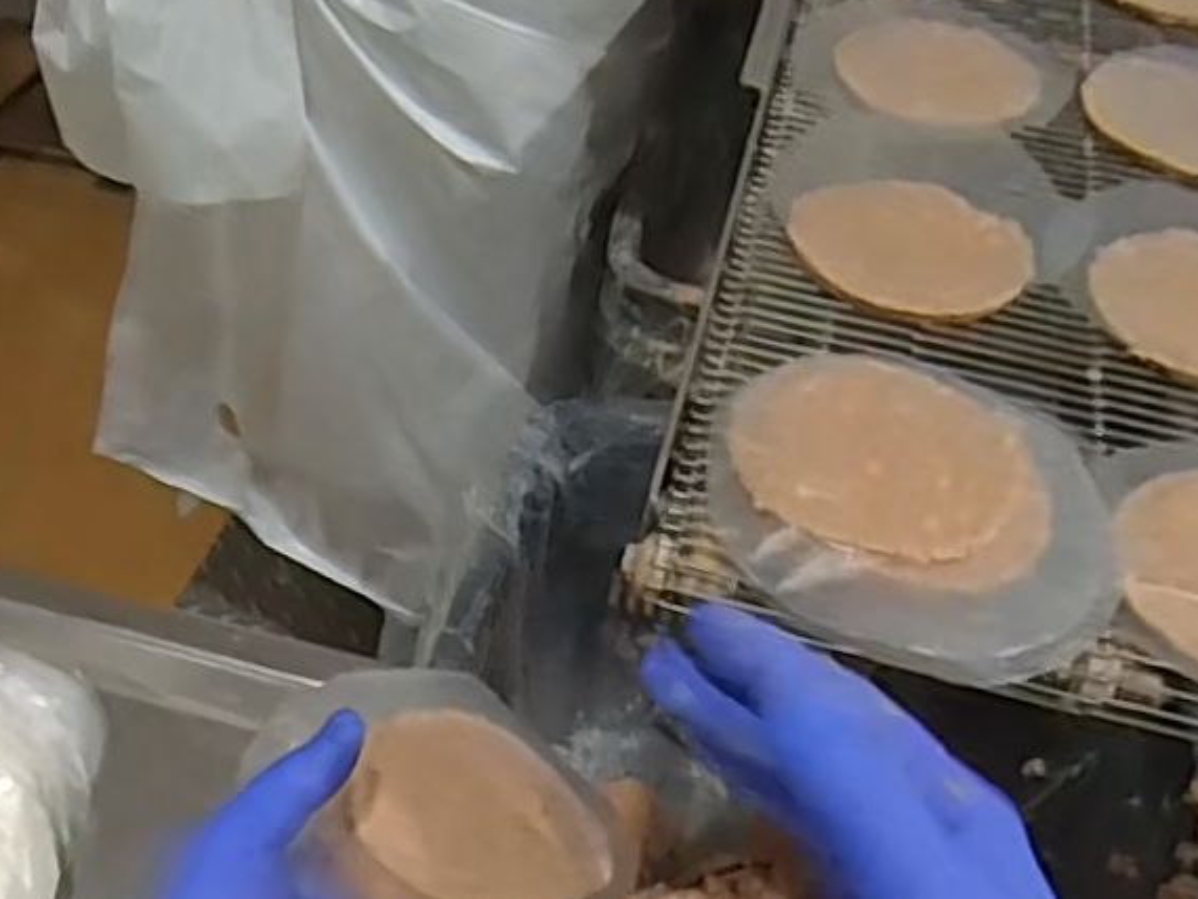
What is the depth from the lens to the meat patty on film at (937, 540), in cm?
38.2
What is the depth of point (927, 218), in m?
0.493
